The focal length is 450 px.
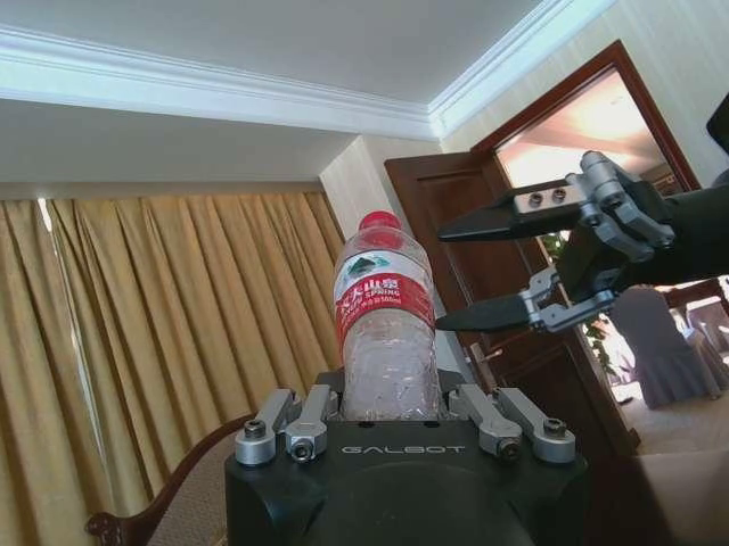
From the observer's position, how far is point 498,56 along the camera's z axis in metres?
2.549

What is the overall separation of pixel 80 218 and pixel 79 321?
0.538 meters

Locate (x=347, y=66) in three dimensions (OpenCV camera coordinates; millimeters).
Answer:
(-94, -1069, 2250)

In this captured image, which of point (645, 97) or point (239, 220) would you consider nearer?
point (645, 97)

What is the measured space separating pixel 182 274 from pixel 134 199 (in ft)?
1.575

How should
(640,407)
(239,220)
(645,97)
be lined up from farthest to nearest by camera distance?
(239,220) > (640,407) > (645,97)

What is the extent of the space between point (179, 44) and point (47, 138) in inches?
23.76

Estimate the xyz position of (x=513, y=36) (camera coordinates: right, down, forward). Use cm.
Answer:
(80.6, -133.1, 245.1)

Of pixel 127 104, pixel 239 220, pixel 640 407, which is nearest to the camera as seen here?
pixel 127 104

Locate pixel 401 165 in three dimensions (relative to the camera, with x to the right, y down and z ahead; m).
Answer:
(0.179, -0.580, 2.302)

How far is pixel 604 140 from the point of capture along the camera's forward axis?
2.292 metres

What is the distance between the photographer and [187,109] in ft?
5.858

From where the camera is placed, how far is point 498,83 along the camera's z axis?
260.5 centimetres

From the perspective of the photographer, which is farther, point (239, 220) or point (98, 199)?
point (239, 220)

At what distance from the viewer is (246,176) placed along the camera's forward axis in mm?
2478

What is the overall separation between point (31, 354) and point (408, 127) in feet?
7.380

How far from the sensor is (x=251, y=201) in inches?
113.47

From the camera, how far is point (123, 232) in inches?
90.64

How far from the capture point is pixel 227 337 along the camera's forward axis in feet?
7.998

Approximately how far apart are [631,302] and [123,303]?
100.72 inches

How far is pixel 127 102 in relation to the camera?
163.0 cm

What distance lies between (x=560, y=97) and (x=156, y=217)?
2259 millimetres

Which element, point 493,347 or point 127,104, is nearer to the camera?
point 127,104
